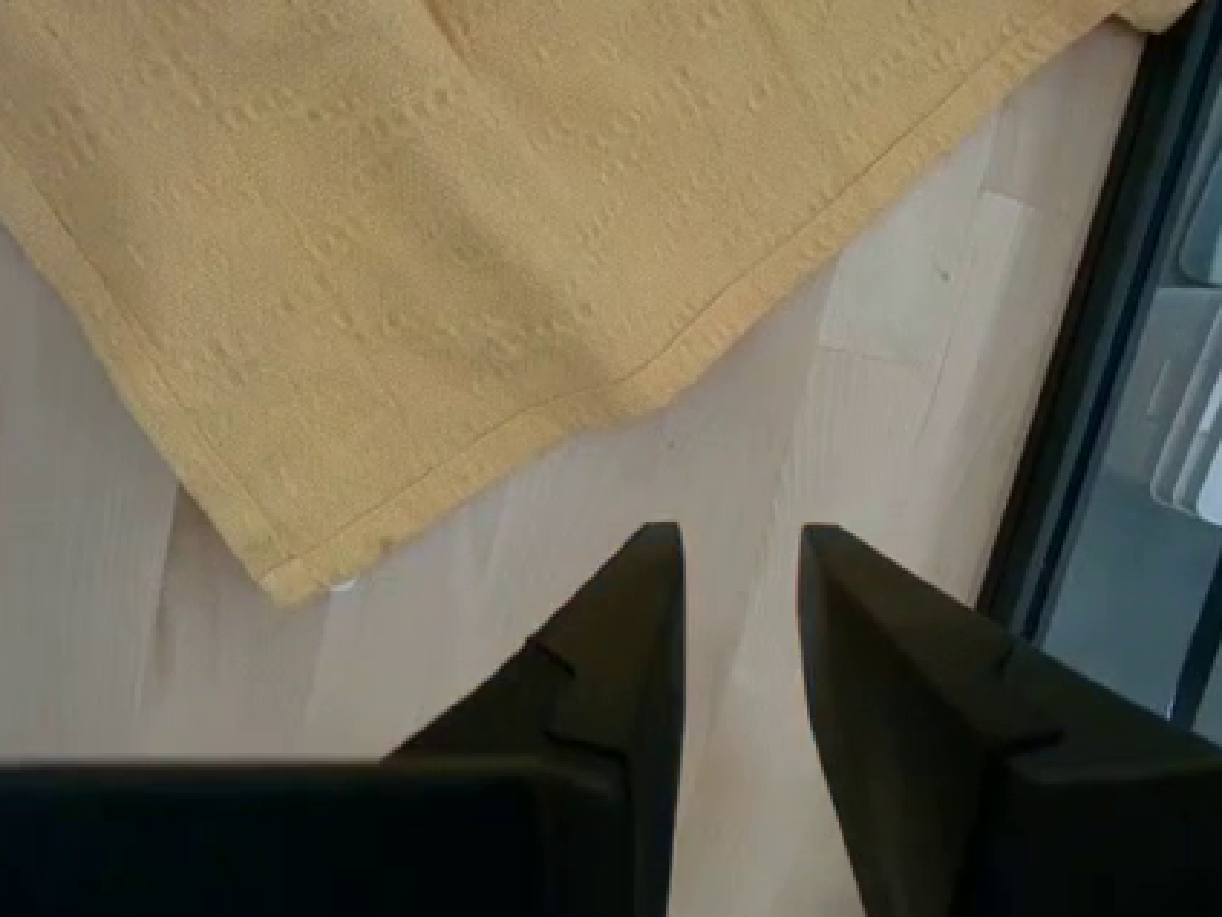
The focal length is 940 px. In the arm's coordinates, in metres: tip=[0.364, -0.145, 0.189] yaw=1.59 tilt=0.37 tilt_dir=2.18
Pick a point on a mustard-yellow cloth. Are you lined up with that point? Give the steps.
Mustard-yellow cloth: pixel (419, 157)
Spot straight below the gripper: (496, 386)
Offset right in the picture ~ -0.022 m
Offset up in the picture ~ 0.064 m
Picture right, in the arm's axes = (cos(yaw), sin(yaw)) = (cos(1.59), sin(1.59)) = (-0.019, 1.000)
Picture up, in the arm's axes = (-sin(yaw), cos(yaw)) = (-1.000, -0.019)
Move = offset right * picture right + offset up * picture up = -0.022 * (-0.019, 1.000) + 0.064 * (-1.000, -0.019) = (-0.064, -0.023) m
Goal = tip + move = (0.364, -0.145) + (-0.064, -0.023) = (0.300, -0.168) m
Length of the move = sqrt((-0.064)**2 + (-0.023)**2) = 0.068 m
Lined up (within 0.02 m)? 0.068 >= 0.02, so no
